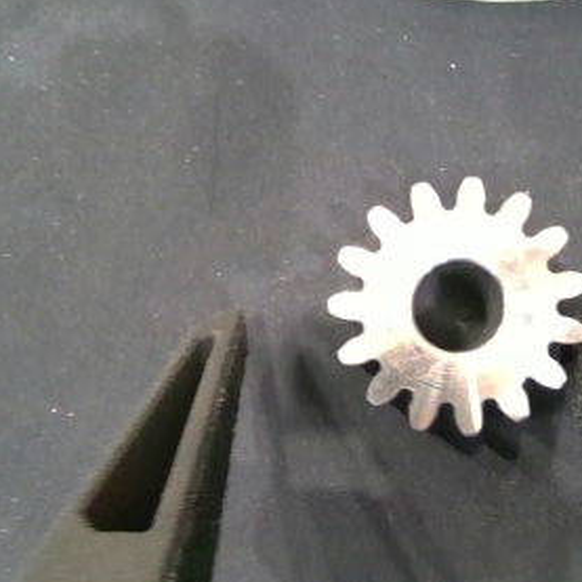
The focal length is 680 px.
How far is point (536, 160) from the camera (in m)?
0.136
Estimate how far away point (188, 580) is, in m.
0.078
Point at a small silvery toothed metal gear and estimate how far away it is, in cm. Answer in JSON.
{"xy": [452, 307], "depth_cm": 13.3}
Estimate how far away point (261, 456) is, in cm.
14.1
